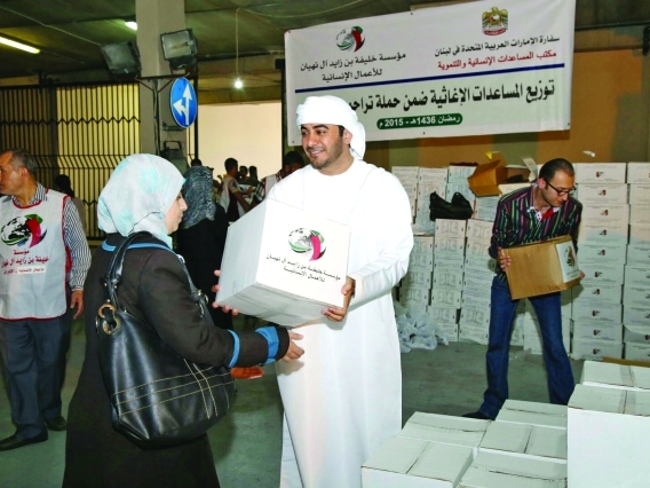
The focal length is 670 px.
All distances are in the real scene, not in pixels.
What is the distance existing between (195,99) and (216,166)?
11513 millimetres

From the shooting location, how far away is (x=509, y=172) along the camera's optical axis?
726 cm

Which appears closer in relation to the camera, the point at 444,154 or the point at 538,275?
the point at 538,275

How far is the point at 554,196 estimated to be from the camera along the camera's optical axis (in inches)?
141

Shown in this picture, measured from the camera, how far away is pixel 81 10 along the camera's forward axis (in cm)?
908

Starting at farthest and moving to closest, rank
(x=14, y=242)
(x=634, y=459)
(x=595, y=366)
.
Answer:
1. (x=14, y=242)
2. (x=595, y=366)
3. (x=634, y=459)

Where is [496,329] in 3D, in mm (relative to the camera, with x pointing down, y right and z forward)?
(484, 970, 3793)

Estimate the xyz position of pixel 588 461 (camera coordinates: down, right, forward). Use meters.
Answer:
(0.51, 0.62, 1.57)

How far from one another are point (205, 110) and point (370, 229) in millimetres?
16493

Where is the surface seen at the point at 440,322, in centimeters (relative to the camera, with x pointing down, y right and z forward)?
(71, 104, 602)

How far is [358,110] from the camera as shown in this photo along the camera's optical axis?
6.86 m

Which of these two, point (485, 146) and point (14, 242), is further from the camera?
point (485, 146)

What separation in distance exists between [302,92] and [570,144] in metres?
3.64

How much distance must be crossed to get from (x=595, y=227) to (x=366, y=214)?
3.44 meters

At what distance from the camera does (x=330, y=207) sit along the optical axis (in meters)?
2.48

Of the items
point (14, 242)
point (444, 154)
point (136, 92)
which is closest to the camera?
point (14, 242)

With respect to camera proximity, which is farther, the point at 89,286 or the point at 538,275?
the point at 538,275

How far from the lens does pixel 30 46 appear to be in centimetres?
1129

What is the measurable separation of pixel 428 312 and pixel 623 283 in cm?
166

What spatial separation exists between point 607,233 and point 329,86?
323 cm

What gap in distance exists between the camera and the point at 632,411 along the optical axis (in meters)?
1.58

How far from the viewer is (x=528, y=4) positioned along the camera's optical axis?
19.5ft

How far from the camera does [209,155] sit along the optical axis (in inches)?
723
